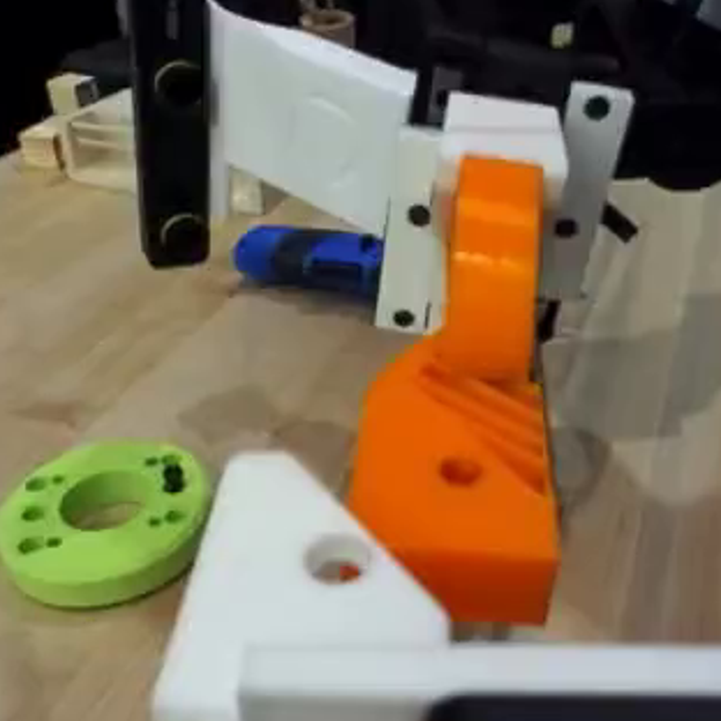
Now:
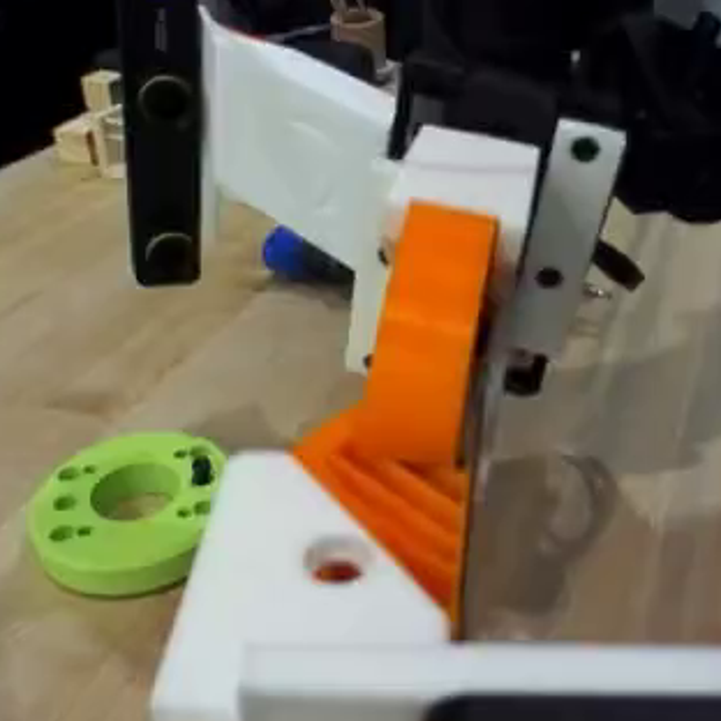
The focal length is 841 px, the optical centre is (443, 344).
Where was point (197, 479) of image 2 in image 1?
[169, 487]
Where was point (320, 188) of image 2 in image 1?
moved
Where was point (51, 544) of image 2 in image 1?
[19, 556]
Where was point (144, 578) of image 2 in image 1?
[116, 589]
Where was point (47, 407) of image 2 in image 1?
[14, 416]
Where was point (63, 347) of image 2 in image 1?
[30, 355]
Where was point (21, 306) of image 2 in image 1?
out of view
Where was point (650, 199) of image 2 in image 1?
moved
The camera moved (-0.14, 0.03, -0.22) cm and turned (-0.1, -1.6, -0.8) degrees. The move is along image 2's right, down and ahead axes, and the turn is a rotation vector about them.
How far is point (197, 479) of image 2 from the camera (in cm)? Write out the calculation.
Match in image 1: (169, 487)
Lens distortion: small
With the camera's turn undone = (169, 487) rotated by (0.1, 1.6, 0.8) degrees = (193, 481)
Shift in x = 193 - 197 = -4 px, too small to triangulate
Estimated depth ~ 38.2 cm
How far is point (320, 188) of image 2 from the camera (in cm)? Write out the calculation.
Match in image 1: it moved, so can't triangulate
Estimated depth ~ 27.6 cm
